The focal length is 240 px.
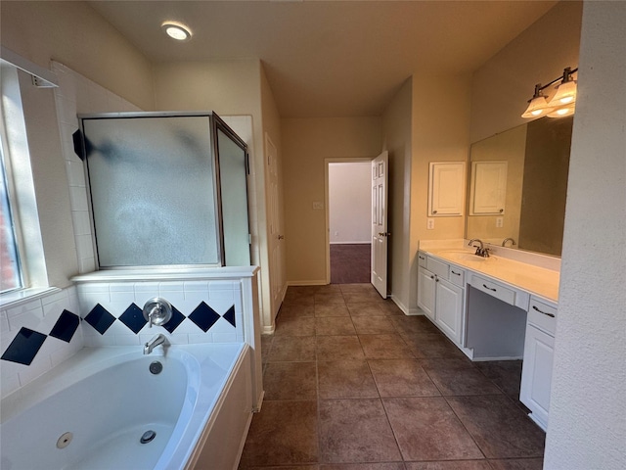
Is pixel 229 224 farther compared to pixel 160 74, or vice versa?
pixel 160 74

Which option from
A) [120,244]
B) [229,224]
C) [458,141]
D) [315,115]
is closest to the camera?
[120,244]

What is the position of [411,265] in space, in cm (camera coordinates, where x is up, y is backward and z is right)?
(-35, -275, 113)

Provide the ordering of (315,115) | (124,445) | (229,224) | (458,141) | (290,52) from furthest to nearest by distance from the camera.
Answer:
1. (315,115)
2. (458,141)
3. (290,52)
4. (229,224)
5. (124,445)

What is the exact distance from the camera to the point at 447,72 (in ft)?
8.23

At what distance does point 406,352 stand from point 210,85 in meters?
3.03

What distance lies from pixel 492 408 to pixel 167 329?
2070mm

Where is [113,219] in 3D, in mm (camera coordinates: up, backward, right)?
(91, -1443, -1199)

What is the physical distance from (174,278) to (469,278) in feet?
6.91

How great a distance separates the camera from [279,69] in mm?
2408

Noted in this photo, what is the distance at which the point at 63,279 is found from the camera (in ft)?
4.18

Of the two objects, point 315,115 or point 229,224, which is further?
point 315,115

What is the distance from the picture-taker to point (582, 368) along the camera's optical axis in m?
0.64

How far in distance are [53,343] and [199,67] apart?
2380 mm

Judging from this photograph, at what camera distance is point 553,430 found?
74 cm

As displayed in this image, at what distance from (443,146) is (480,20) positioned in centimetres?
105

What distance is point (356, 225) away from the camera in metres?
7.86

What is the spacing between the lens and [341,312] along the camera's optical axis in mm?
2930

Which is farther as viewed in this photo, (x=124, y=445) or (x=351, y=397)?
(x=351, y=397)

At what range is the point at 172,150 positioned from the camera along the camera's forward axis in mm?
1409

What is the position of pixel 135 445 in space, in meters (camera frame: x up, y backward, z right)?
(-1.06, -1.21, -0.89)

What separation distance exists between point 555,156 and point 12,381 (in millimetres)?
3351

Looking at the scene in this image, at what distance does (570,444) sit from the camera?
2.23 ft
